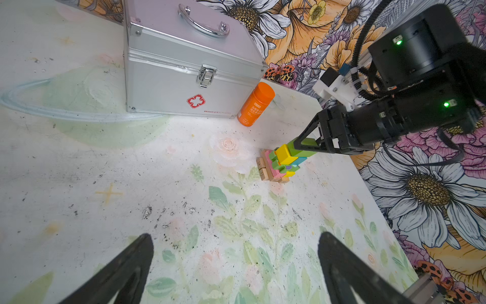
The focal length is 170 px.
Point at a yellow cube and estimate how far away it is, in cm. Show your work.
Pixel: (286, 158)
Endpoints: (279, 147), (291, 163)
Span in the image = sqrt((291 - 279)**2 + (163 - 147)**2) = 20 px
Actual span ~ 4.1 cm
Distance = focal length * actual span / span in the image = 170 * 4.1 / 20 = 34.8 cm
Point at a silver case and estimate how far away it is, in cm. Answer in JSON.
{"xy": [167, 51], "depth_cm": 26.2}
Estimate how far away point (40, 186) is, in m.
0.22
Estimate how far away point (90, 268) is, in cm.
20.5
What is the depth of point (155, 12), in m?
0.26
